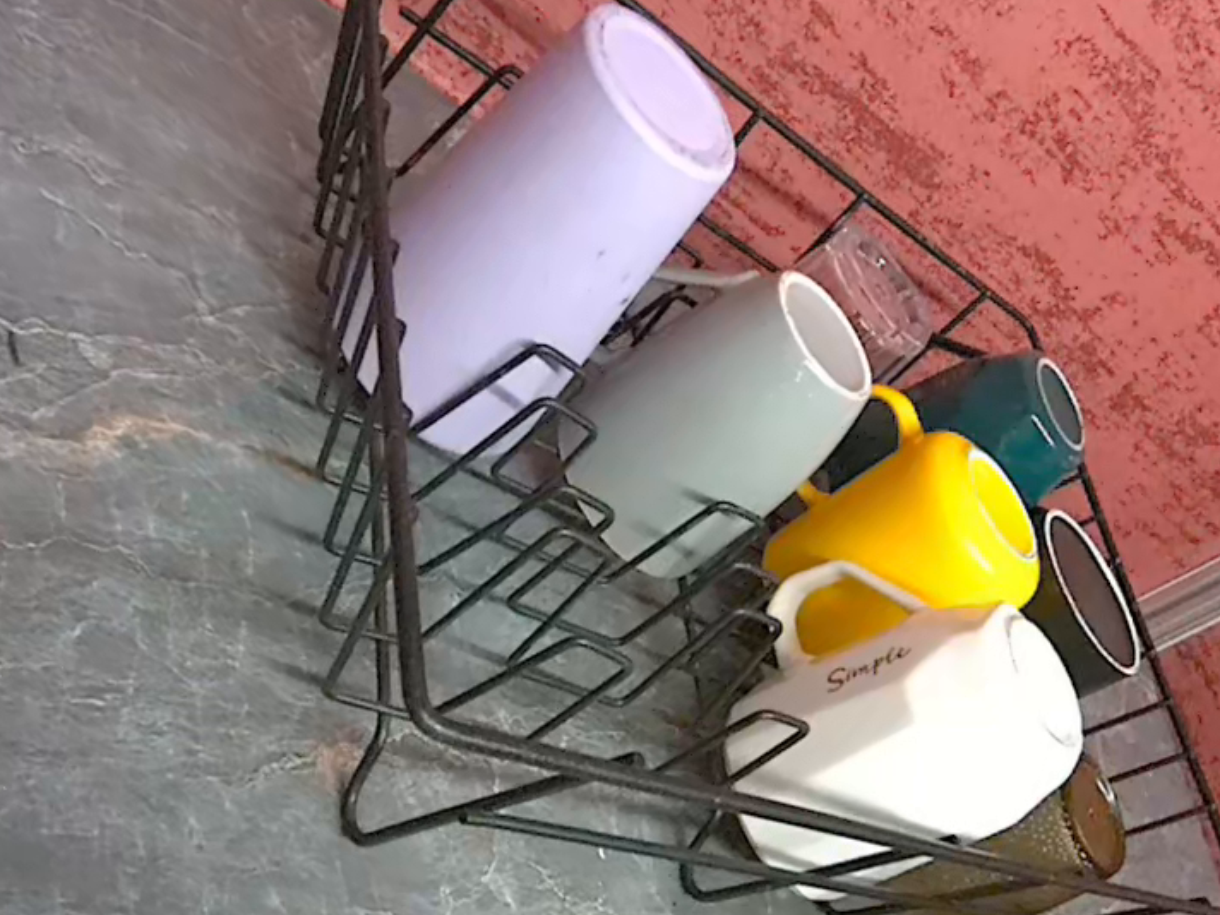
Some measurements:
Is the white mug at column 938, row 708 wider than 2 inches across? Reply YES or NO.
YES
Which 3D move takes the dark mug at column 1085, row 609 to the yellow mug at column 926, row 523, stated as camera left/right, up/down and forward/back distances? Report lengths in inches.
3.3 inches to the left; 1.3 inches up; 1.8 inches back
Hey, the place where the white mug at column 938, row 708 is: how would the dark mug at column 1085, row 609 have to move to get there, in the camera's left/right, up/down and forward/back? Report lengths in inches.
3.9 inches to the left; 1.2 inches down; 5.0 inches back
